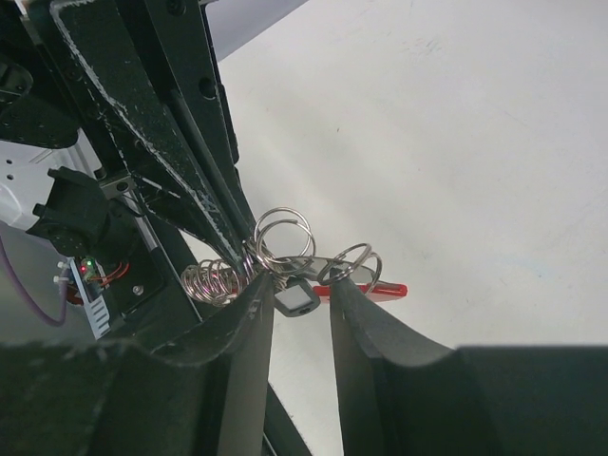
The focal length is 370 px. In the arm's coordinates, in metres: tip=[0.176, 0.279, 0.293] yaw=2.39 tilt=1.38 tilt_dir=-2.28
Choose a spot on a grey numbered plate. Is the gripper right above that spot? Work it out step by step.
Grey numbered plate: pixel (315, 263)
Going straight down, the gripper lands at: (302, 278)
Error right in the image ≈ 0.005 m
Error up in the image ≈ 0.006 m
Image right, in the arm's axes = (cos(yaw), sin(yaw)) = (cos(2.39), sin(2.39)) = (-0.731, 0.683)
Image up, in the arm's axes = (-sin(yaw), cos(yaw)) = (-0.683, -0.731)
Move = error right × image right + error up × image up = 0.005 × (-0.731, 0.683) + 0.006 × (-0.683, -0.731) = (-0.008, -0.001) m
Goal = tip + move = (0.176, 0.279) + (-0.008, -0.001) = (0.168, 0.278) m
Length of the move = √((-0.008)² + (-0.001)²) = 0.008 m
Lined up (within 0.02 m)? 0.008 < 0.02, so yes
